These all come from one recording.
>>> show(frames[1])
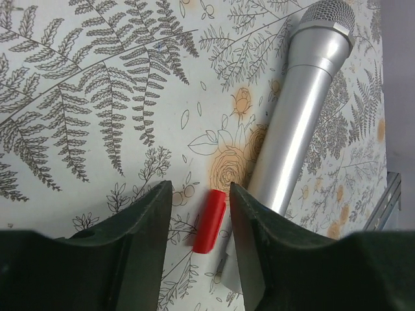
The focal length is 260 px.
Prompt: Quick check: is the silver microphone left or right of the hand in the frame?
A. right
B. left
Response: A. right

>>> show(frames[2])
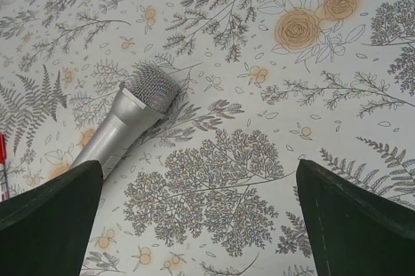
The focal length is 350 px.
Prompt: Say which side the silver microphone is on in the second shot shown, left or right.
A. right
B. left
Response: B. left

